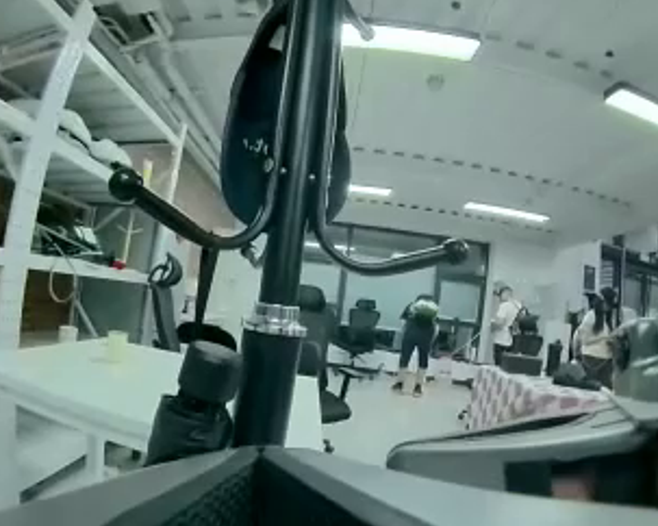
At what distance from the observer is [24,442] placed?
2.979 feet

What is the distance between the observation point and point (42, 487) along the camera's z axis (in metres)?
0.858

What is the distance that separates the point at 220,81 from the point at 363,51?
1265 millimetres

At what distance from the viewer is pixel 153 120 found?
147.0cm

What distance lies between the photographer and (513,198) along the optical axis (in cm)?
448.4

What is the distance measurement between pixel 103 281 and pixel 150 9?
5.471ft

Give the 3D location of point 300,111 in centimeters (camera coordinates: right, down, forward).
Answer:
(-2.0, -12.7, 26.5)

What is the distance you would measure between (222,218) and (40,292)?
3.465 m

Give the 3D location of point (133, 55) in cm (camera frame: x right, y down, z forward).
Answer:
(-123.0, -144.0, 175.5)

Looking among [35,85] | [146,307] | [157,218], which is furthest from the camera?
[146,307]

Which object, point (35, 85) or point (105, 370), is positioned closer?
point (105, 370)

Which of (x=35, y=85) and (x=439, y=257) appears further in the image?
(x=35, y=85)

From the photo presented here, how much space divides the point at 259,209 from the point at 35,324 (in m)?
1.987

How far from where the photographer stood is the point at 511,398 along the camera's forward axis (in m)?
1.391

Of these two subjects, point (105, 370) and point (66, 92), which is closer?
point (105, 370)

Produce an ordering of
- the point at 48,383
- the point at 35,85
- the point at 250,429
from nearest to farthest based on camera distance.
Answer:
1. the point at 250,429
2. the point at 48,383
3. the point at 35,85

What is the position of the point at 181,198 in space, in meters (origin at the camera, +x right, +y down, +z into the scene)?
(-1.559, -0.717, 3.254)

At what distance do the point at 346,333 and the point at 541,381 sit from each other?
338.1cm

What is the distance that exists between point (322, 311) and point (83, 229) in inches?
60.94

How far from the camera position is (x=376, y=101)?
2.882 metres

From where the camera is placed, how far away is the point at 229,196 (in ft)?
0.827

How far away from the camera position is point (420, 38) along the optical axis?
64.34 inches

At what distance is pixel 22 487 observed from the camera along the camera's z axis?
0.673 meters
